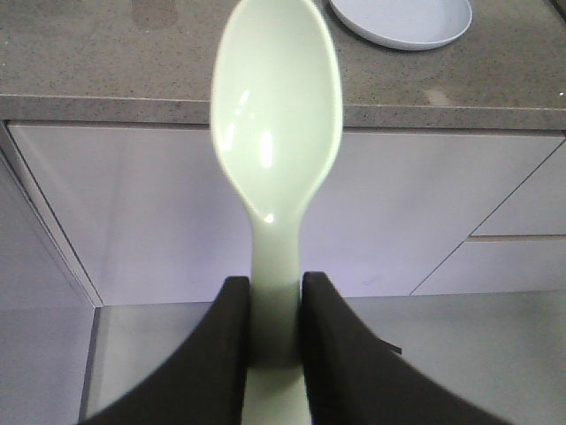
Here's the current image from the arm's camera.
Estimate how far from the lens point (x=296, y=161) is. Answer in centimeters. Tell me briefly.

The depth of point (x=296, y=161) is 13cm.

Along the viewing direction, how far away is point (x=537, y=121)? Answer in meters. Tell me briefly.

The camera sees point (x=537, y=121) at a depth of 0.62m.

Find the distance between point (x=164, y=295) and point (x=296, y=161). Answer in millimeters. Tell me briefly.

Point (x=296, y=161) lies at a distance from point (x=164, y=295) of about 1010mm.

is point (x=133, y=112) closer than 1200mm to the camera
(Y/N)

Y

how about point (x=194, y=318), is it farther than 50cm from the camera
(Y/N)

Y

